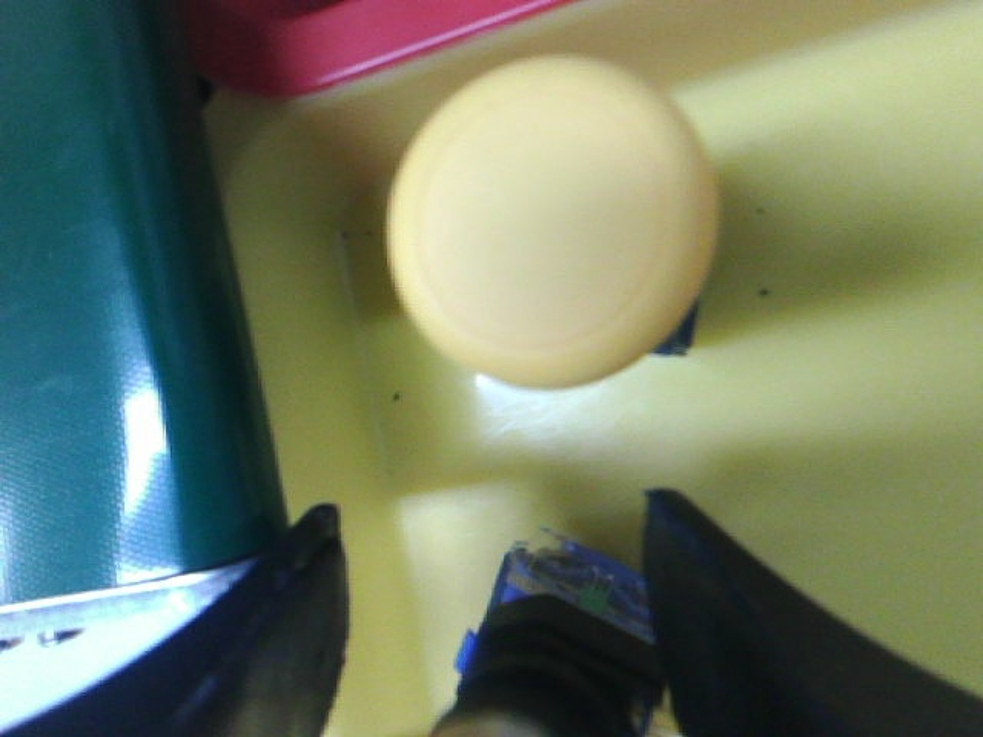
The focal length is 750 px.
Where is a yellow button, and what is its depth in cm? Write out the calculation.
Location: (555, 192)
Opposite edges: (552, 57), (552, 386)
Size in the image = 386 − 57 = 329 px
Physical size ≈ 3.8 cm
Distance from the camera = focal length × physical size ÷ size in the image = 750 × 3.8 ÷ 329 = 8.7 cm
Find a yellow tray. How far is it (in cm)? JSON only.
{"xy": [817, 421], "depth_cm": 15.1}
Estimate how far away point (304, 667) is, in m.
0.093
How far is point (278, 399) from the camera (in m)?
0.151
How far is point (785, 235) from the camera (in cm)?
15.2
